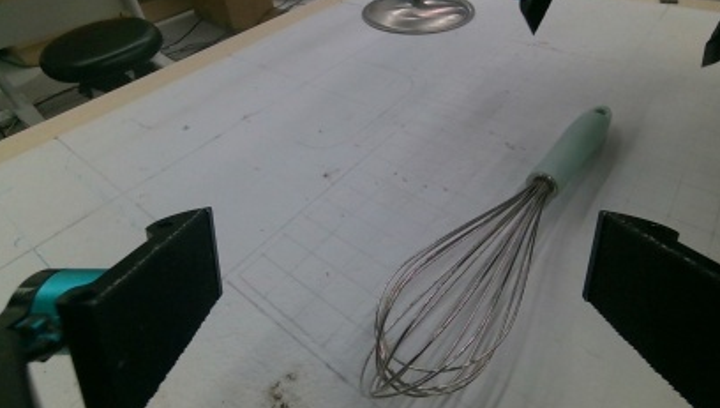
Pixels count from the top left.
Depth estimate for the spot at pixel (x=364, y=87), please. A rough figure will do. 38 centimetres
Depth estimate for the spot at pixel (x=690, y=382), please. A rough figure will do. 7 centimetres
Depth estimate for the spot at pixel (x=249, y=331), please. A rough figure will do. 21 centimetres
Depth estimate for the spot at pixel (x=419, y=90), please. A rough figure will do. 37 centimetres
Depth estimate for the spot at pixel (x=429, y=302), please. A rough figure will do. 21 centimetres
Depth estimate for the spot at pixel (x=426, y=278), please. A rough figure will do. 22 centimetres
